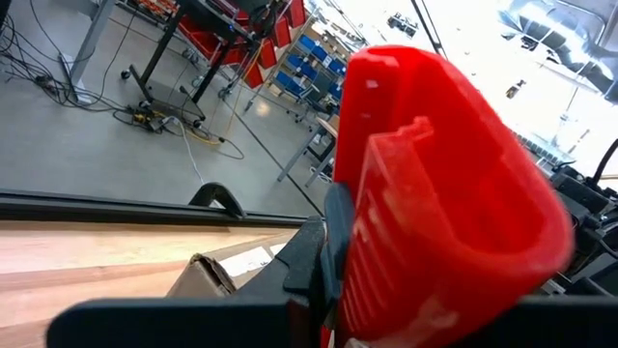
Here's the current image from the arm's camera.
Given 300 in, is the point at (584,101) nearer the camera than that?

Yes

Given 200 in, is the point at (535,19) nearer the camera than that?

Yes

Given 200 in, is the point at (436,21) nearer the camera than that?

Yes

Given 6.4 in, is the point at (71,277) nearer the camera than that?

No

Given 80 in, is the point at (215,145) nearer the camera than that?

No

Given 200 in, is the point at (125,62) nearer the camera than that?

Yes

